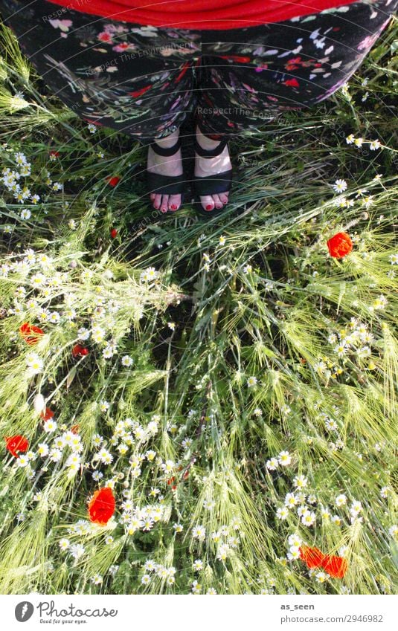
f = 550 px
Q1. Depth reading at the black sandal located at x=210, y=180? Use a full sentence.
A1. From the lens, the black sandal located at x=210, y=180 is about 1.26 meters away.

Q2. How far away does the sandal strap located at x=213, y=183 sit from the point where this was shot? Use a full sentence.
A2. In this image, the depth of the sandal strap located at x=213, y=183 is roughly 1.26 meters.

Q3. depth check: the red poppy located at x=102, y=506 vs the spot at x=59, y=212, which is farther
Use a full sentence.
A3. Of the two, the red poppy located at x=102, y=506 and the spot at x=59, y=212, the farther is the spot at x=59, y=212.

Q4. How far back from the lens is the spot at x=305, y=166? Use a full sentence.
A4. From the viewpoint of this photo, the spot at x=305, y=166 is 1.31 meters away.

Q5. How far does the sandal strap located at x=213, y=183 sit from the black sandal located at x=210, y=180? Use a full sentence.
A5. The direct distance between the black sandal located at x=210, y=180 and the sandal strap located at x=213, y=183 works out to 0.01 meters.

Q6. Quick one: depth of the spot at x=236, y=157? Use a full sentence.
A6. The spot at x=236, y=157 appears at a camera distance of 1.32 meters.

Q7. Estimate how far from the lens the spot at x=114, y=290 is. Use a full sentence.
A7. The estimated depth of the spot at x=114, y=290 from the camera is 1.17 meters.

